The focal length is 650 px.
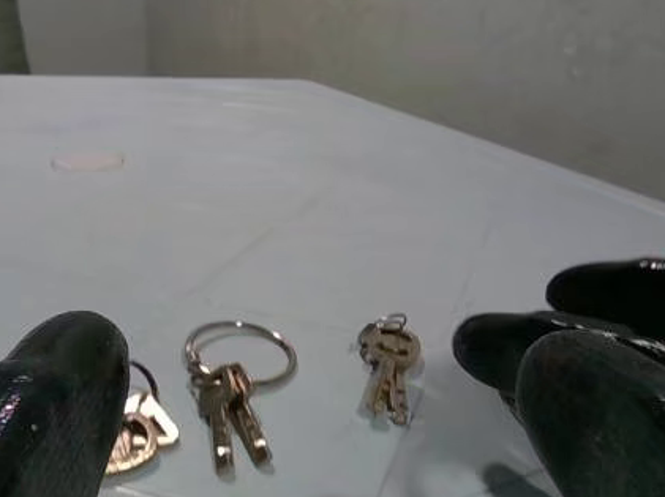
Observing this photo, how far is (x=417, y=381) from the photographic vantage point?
23.8 cm

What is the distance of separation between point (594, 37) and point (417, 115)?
24.9 cm

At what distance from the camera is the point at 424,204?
0.440 m

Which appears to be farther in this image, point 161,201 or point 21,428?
point 161,201

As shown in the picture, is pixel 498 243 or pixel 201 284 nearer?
pixel 201 284

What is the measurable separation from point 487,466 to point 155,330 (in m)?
0.132

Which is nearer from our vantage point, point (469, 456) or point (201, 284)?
point (469, 456)

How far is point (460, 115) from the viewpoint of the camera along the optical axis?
0.863m

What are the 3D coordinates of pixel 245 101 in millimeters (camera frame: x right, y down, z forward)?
(-99, -167, 741)

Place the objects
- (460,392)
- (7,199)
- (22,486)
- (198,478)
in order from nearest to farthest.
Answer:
(22,486) < (198,478) < (460,392) < (7,199)

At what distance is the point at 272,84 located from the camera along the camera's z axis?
84.2cm

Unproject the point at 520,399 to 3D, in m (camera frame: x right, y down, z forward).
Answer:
(0.030, 0.024, 0.104)

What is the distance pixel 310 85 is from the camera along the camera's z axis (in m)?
0.858

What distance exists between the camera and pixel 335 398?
0.731 feet

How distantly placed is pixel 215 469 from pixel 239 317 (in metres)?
0.090

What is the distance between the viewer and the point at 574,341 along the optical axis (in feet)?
0.310

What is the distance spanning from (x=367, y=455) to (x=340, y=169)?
32.5 centimetres

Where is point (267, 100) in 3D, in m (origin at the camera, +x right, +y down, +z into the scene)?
(-0.076, -0.173, 0.761)

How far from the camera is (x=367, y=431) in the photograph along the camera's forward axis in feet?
0.685

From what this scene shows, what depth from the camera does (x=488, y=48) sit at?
2.732ft

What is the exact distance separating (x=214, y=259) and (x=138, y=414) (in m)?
0.131

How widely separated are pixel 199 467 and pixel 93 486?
4.17 inches

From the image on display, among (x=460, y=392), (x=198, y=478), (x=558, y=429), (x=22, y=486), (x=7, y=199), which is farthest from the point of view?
(x=7, y=199)
